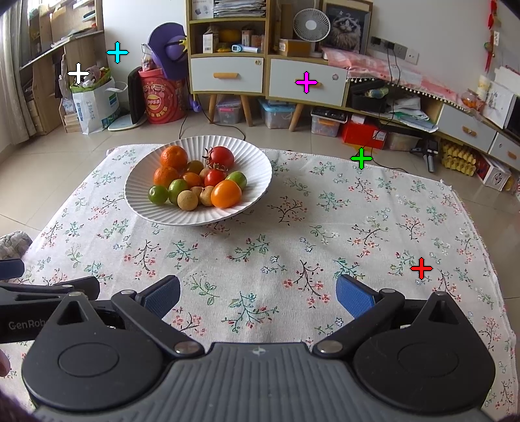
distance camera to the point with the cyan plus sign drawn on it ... 1122 mm
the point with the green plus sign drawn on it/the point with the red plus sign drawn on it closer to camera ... The point with the red plus sign drawn on it
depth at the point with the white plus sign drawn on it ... 1030 mm
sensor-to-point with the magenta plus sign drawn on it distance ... 951 mm
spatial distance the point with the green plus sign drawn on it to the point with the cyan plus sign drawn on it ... 1660 mm
